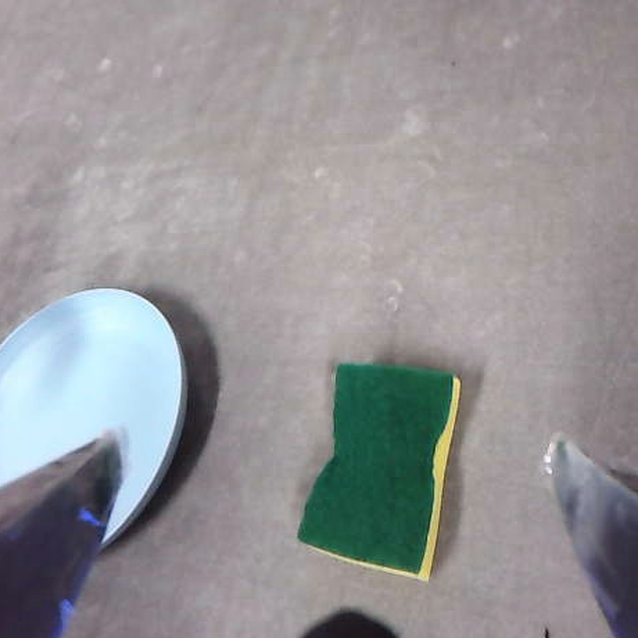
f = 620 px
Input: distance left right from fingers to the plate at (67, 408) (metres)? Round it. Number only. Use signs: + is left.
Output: 0.20
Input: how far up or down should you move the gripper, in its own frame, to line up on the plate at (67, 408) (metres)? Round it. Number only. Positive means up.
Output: -0.14
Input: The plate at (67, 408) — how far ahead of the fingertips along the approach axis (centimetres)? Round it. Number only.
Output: 29
